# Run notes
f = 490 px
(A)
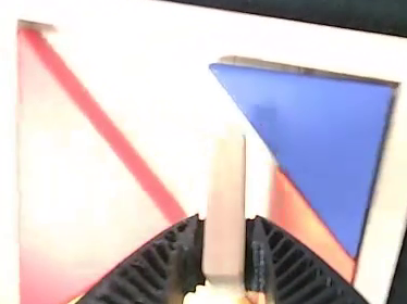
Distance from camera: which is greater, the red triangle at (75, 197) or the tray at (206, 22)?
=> the red triangle
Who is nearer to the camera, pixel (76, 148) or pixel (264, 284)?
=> pixel (264, 284)
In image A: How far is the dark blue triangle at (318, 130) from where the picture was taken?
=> 129 millimeters
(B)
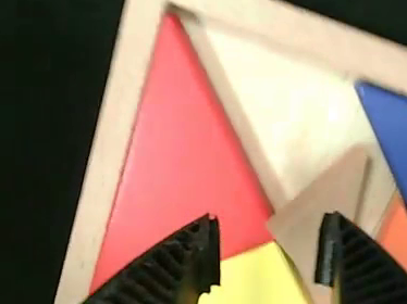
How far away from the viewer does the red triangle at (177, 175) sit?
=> 146 millimeters
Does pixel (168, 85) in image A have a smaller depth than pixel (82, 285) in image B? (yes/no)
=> yes
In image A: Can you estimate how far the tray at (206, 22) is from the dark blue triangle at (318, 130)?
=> 41 millimeters
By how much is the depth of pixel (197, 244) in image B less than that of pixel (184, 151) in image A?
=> 28 millimeters
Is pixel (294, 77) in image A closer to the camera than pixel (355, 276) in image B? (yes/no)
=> no
